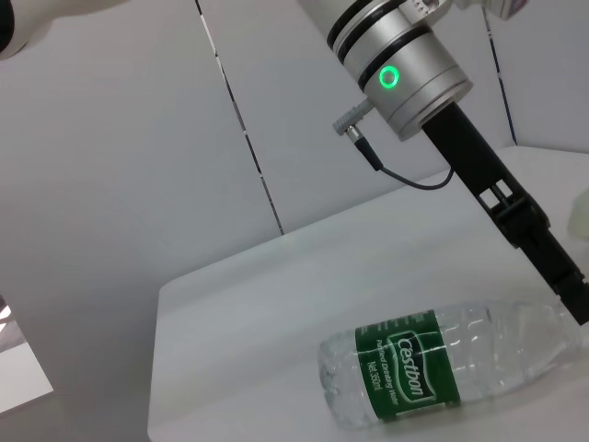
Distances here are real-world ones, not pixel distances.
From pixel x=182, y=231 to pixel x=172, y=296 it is 13.8 centimetres.
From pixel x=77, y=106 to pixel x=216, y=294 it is 33.9 centimetres.
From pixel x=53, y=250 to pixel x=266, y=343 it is 46.4 centimetres.
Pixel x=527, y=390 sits 35.1 centimetres from the camera.
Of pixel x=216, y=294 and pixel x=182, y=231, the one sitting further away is pixel x=182, y=231.
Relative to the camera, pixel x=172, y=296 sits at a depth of 76.2 centimetres.
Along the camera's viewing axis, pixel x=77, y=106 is 79.5 centimetres out.
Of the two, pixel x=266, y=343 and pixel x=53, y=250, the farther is pixel x=53, y=250.
